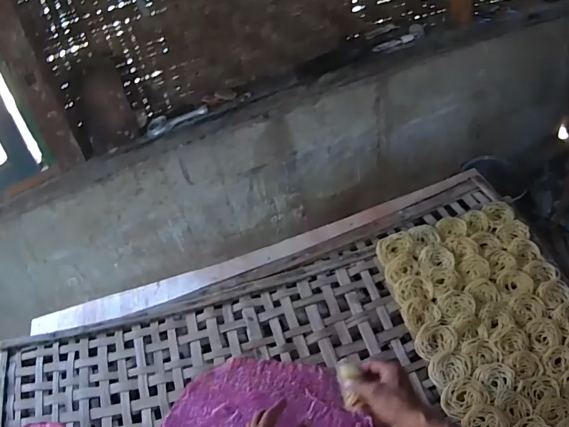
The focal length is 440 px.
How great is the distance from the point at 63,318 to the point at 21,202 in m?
0.43

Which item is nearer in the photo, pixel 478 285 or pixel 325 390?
pixel 325 390

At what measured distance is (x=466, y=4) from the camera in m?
1.44

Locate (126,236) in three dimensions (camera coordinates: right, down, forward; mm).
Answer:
(-512, 81, 1367)

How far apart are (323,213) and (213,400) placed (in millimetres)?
1082

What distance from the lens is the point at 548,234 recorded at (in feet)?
4.95

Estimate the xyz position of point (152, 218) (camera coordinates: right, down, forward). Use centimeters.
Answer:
(-42.8, 1.9, 138.9)

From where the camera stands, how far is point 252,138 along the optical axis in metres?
1.35

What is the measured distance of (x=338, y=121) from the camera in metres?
1.45

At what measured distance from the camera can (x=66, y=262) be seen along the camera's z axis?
130.6 centimetres

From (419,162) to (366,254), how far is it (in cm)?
98.7

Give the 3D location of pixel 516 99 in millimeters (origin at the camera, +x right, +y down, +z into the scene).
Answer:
(1056, -502, 1749)

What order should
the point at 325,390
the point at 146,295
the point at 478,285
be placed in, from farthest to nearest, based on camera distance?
the point at 146,295, the point at 478,285, the point at 325,390

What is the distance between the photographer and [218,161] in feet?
4.39

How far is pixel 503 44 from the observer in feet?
5.19

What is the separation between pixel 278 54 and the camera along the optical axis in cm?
135.3

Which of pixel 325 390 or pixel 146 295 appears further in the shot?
pixel 146 295

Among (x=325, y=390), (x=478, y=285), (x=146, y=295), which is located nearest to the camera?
(x=325, y=390)

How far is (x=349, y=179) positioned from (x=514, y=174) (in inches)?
28.25

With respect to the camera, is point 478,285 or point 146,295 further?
point 146,295

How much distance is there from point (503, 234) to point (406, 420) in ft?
1.57

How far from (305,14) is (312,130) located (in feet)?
1.25

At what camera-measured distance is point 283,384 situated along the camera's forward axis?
0.69 metres
